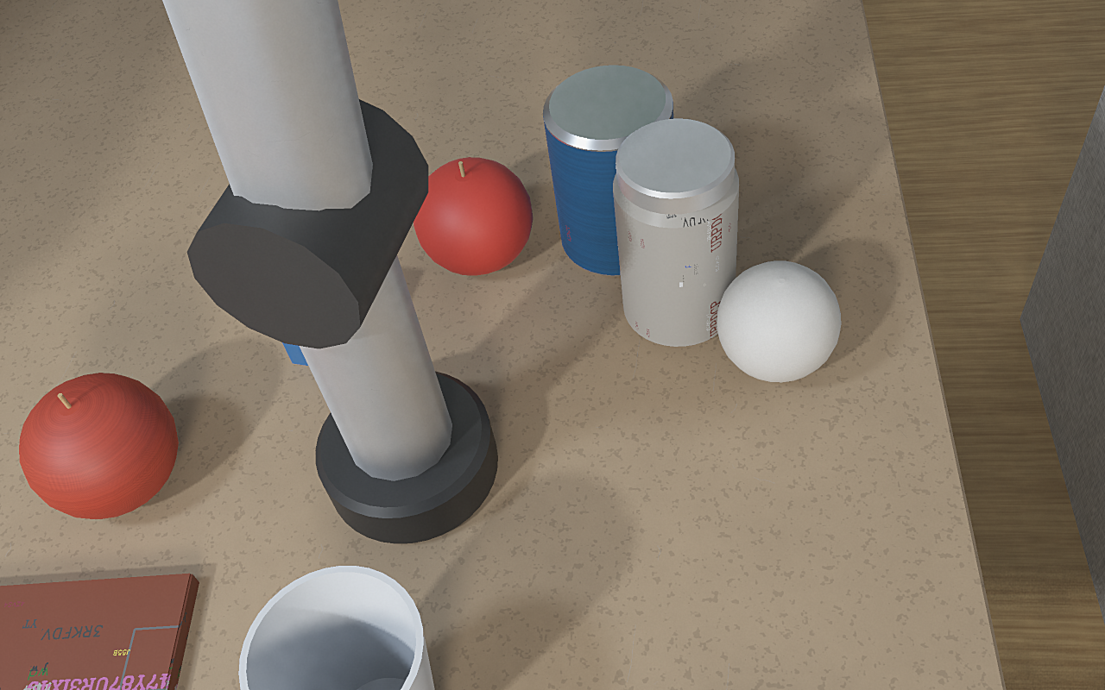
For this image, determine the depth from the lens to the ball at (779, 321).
54.6 centimetres

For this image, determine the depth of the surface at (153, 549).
57.0 centimetres

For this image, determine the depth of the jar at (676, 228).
53.5 centimetres

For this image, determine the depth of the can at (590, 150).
57.5 centimetres

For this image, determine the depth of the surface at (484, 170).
63.3 centimetres

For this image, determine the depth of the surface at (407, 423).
50.8 centimetres

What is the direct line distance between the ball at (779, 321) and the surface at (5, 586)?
42.9 centimetres

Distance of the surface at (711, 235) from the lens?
54.5 centimetres

